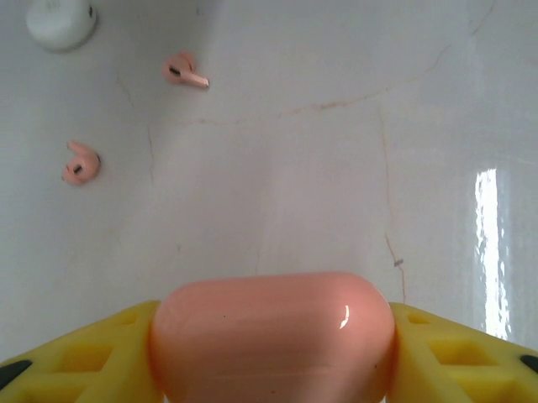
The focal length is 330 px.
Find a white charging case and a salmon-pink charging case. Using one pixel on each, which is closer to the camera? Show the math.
White charging case: at (60, 24), depth ≈ 22.8 cm
Salmon-pink charging case: at (294, 337), depth ≈ 7.0 cm
Compare the depths: 7.0 < 22.8
Answer: salmon-pink charging case
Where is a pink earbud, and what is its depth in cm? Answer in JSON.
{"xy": [82, 167], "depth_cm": 19.0}
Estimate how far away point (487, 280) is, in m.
0.139
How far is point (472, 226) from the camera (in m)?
0.147
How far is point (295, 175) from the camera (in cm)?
17.3
